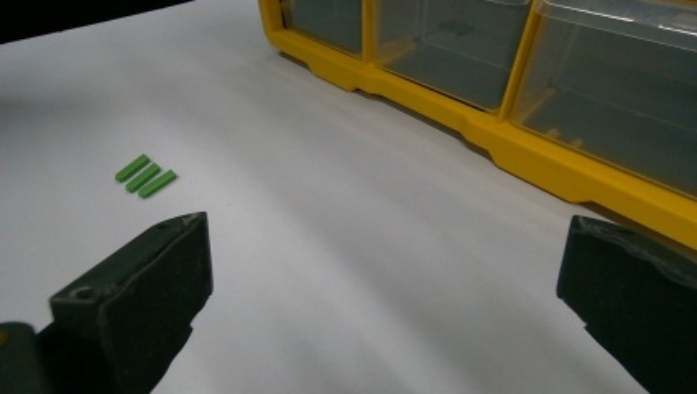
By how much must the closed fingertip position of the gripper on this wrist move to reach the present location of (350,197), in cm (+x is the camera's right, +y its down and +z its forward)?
(-0.7, -0.6, 10.6)

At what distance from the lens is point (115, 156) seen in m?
0.26

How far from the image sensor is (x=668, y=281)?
66mm

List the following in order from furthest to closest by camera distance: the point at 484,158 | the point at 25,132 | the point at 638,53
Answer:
the point at 25,132, the point at 484,158, the point at 638,53

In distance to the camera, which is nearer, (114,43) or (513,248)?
(513,248)

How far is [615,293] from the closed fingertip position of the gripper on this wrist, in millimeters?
62

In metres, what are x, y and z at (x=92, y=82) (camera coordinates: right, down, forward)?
(-0.253, -0.113, 0.351)

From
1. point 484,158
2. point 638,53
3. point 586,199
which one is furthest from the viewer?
point 484,158

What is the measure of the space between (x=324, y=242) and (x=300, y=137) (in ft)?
0.33

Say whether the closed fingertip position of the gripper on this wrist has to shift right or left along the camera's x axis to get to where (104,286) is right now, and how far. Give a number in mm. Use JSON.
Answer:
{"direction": "left", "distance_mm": 49}

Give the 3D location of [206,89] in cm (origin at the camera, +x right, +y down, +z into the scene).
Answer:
(-13.1, -9.9, 32.9)

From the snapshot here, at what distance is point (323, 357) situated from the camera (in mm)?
152

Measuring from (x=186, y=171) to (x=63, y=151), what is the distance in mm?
112

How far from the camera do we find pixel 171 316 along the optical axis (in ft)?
0.24

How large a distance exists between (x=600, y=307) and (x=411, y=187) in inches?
5.70

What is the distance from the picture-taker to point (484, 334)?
0.506ft

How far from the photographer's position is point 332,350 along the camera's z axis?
154 mm

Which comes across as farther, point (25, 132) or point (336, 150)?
point (25, 132)

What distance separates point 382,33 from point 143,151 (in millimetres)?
199

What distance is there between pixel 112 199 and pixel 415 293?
200 mm

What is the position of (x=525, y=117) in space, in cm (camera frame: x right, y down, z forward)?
(10.6, -4.8, 21.4)

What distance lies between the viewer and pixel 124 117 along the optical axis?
0.30m

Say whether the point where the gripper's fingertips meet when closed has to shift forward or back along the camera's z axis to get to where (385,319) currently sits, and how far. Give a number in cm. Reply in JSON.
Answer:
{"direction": "forward", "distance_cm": 5.0}

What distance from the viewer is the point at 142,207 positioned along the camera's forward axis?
0.736 feet

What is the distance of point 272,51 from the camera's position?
379mm

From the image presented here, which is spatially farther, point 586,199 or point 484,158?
point 484,158

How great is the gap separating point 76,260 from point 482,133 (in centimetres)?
25.0
